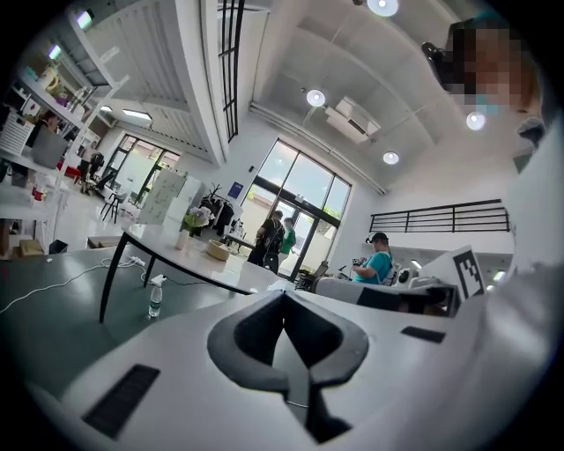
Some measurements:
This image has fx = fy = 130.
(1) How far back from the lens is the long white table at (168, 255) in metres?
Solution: 0.56 m
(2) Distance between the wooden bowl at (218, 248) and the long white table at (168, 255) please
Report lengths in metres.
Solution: 0.38 m
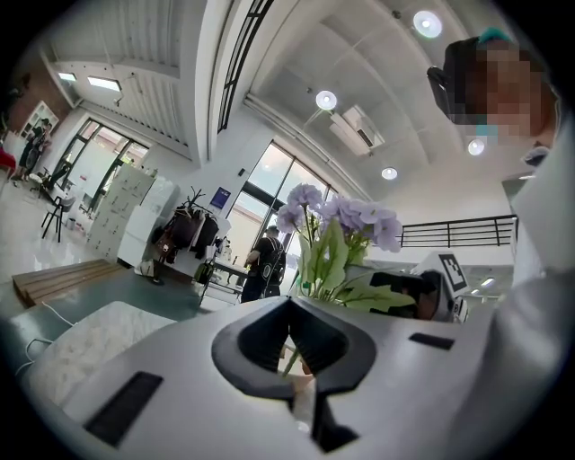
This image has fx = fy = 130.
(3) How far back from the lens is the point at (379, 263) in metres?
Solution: 4.39 m
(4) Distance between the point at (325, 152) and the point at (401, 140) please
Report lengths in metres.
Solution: 2.76 m
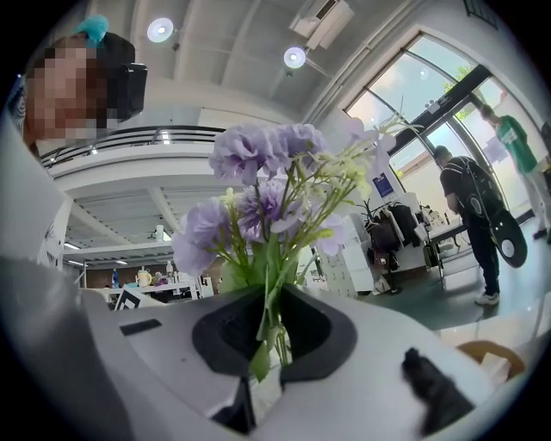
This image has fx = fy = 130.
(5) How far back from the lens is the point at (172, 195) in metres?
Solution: 1.94 m
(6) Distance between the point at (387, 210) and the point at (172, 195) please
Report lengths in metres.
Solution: 3.98 m
